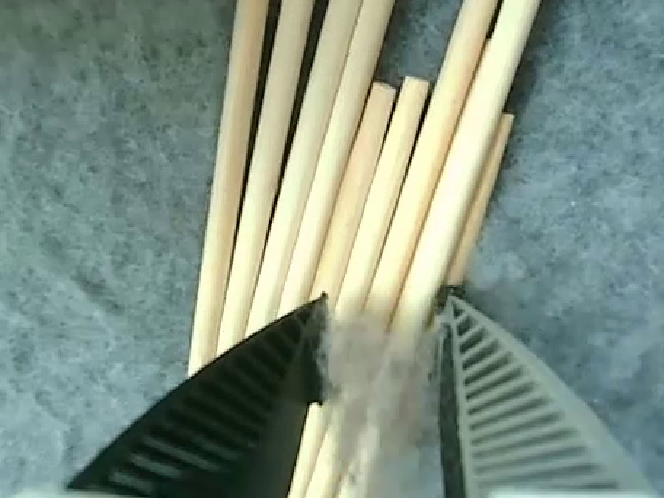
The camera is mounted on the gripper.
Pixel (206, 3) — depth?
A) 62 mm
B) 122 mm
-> B)
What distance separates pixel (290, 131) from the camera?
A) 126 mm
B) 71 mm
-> A)
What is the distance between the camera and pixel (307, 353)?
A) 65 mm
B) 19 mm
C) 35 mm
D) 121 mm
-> D)
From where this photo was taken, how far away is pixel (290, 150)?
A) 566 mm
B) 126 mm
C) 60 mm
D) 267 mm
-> B)
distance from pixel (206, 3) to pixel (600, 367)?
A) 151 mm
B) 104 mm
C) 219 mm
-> B)
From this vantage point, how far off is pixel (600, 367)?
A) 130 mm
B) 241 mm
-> A)
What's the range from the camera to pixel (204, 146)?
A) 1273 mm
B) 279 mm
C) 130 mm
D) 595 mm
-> C)
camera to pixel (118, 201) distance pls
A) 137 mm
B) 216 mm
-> A)
